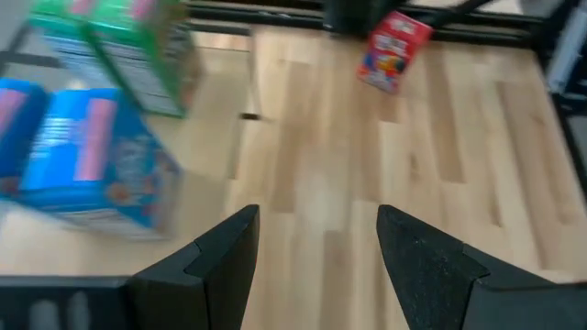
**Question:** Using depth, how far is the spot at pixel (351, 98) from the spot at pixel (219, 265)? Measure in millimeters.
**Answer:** 496 mm

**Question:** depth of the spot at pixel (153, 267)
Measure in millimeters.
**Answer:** 62 mm

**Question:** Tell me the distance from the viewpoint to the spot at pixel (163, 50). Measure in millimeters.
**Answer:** 254 mm

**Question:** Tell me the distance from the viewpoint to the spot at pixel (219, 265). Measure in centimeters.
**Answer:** 6.5 cm

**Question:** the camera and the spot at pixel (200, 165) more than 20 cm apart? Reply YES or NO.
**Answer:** YES

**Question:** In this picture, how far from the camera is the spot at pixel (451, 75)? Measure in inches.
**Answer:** 21.9 in

